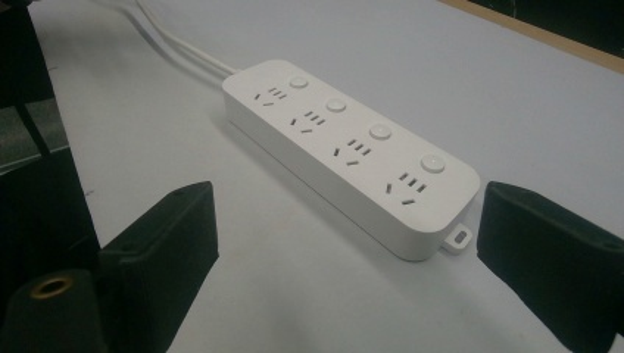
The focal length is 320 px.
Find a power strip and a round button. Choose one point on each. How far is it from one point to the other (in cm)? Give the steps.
Power strip: at (398, 184), depth ≈ 18.8 cm
Round button: at (431, 162), depth ≈ 19.9 cm
Offset across the image ≈ 2.8 cm
Depth offset = 19.9 − 18.8 = 1.1 cm
Distance = √(offset across the image² + depth offset²) = √(2.8² + 1.1²) = 3.0 cm
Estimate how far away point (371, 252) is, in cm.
19.3
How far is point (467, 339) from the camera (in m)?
0.161
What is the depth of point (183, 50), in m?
0.354
